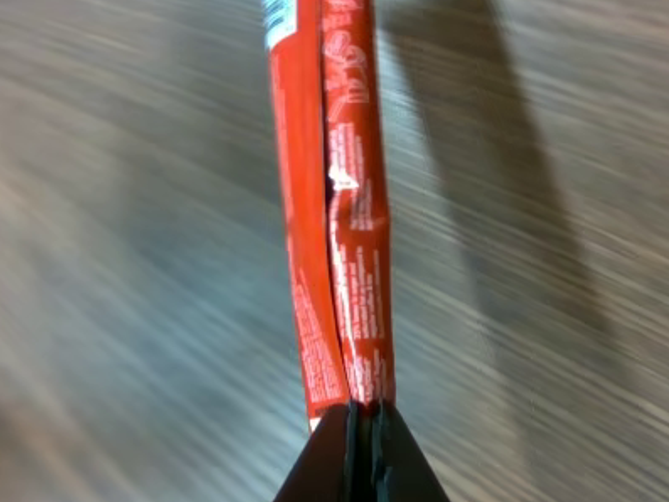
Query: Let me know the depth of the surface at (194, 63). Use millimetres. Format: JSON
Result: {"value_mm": 208}
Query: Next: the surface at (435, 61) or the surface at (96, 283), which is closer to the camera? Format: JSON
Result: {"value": "surface at (435, 61)"}
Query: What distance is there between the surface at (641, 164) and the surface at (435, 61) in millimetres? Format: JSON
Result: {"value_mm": 62}
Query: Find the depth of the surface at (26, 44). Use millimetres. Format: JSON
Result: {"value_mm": 273}
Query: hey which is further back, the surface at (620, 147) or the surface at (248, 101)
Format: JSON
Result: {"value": "surface at (248, 101)"}
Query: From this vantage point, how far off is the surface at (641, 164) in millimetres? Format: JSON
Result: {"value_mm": 126}
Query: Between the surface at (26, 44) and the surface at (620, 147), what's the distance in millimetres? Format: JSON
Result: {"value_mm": 276}
